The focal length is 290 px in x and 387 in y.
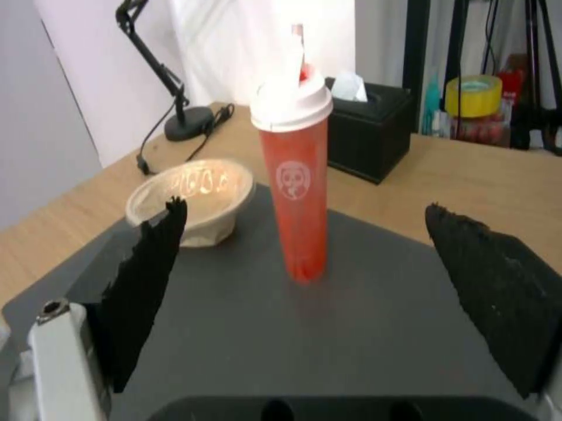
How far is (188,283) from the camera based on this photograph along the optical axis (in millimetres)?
414

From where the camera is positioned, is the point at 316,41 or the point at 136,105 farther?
the point at 136,105

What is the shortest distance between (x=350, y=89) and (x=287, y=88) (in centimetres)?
30.0

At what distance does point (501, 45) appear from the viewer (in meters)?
2.130

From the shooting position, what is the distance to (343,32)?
2.108ft

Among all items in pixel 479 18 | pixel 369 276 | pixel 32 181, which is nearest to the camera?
pixel 369 276

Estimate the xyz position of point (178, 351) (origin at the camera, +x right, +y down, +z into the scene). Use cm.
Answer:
(-12.3, 12.8, 33.9)

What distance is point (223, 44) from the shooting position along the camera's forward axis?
0.896 m

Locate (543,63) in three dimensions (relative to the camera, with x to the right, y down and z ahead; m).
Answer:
(1.871, -0.781, 2.013)

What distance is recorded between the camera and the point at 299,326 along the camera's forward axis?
1.107ft

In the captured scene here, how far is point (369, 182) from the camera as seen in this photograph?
1.702 ft

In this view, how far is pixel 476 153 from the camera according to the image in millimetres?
527

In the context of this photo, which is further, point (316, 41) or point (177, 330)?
point (316, 41)

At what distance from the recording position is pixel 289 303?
36.1 cm

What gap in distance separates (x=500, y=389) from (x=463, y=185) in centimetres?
27.8

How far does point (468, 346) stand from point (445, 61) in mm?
1043

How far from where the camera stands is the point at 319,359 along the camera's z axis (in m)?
0.307

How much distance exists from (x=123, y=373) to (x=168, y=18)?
3.712ft

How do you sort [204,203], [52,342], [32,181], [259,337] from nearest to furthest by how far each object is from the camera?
[52,342] < [259,337] < [204,203] < [32,181]

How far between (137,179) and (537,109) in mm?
2341

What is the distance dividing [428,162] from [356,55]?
25.5cm

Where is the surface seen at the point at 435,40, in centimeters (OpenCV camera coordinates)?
(43.5, -35.8, 79.6)

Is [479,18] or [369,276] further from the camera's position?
[479,18]
